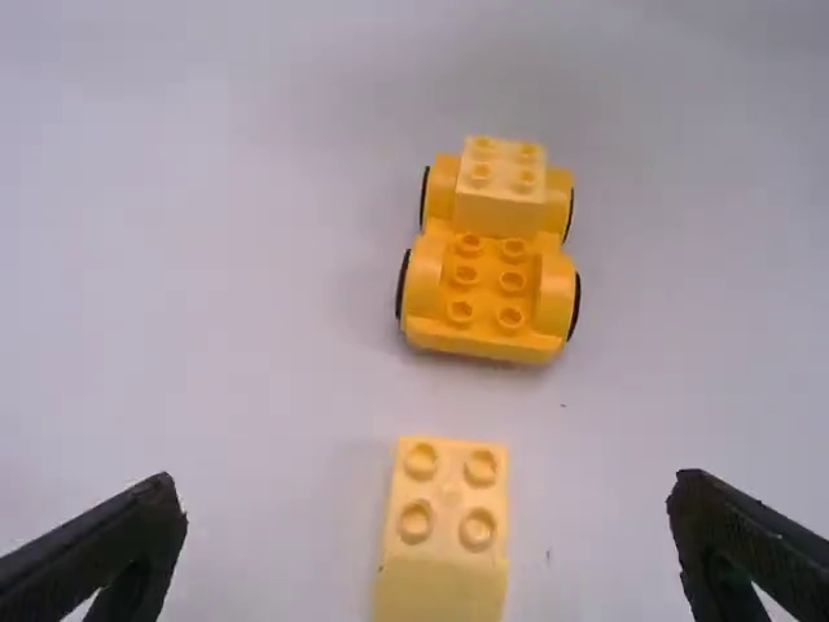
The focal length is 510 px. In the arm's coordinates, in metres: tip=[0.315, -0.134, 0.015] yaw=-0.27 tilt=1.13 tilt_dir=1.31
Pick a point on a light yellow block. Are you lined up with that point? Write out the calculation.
Light yellow block: pixel (501, 191)
Where the gripper would land if lowered straight down: (432, 549)
Gap right in the picture ≈ 0.025 m
Gap up in the picture ≈ 0.112 m
Picture right, in the arm's axes = (cos(yaw), sin(yaw)) = (cos(-0.27), sin(-0.27)) = (0.964, -0.267)
Picture up, in the arm's axes = (-sin(yaw), cos(yaw)) = (0.267, 0.964)
Move = gap right × picture right + gap up × picture up = 0.025 × (0.964, -0.267) + 0.112 × (0.267, 0.964) = (0.054, 0.101) m
Target = tip + move = (0.315, -0.134) + (0.054, 0.101) = (0.369, -0.033) m
Distance to move = √(0.054² + 0.101²) = 0.115 m
Lined up (within 0.02 m)? 0.115 ≥ 0.02, so no
